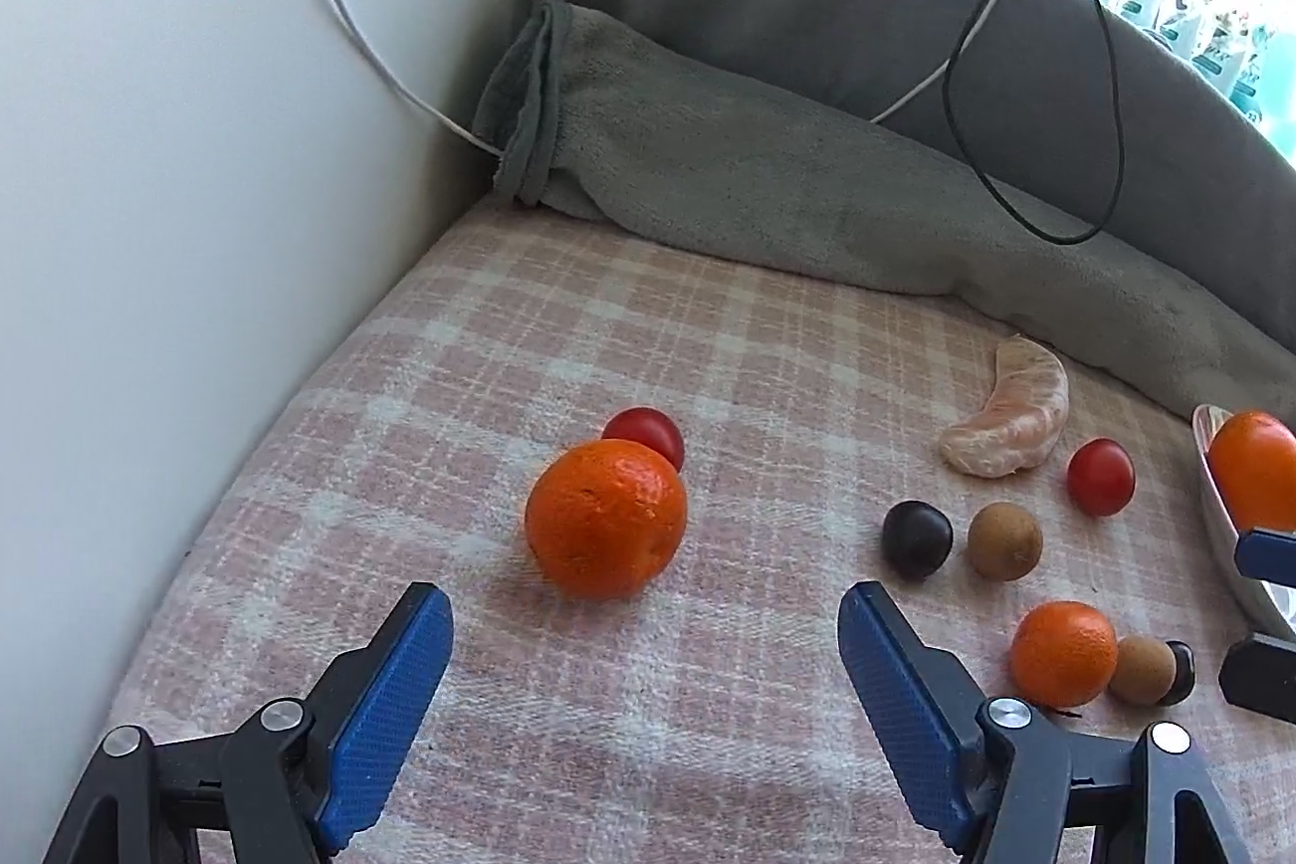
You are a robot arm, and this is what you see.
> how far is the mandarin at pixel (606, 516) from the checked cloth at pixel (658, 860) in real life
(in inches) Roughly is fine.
3 in
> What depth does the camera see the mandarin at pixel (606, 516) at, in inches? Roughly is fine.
5 in
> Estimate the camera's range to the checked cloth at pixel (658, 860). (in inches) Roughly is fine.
4 in
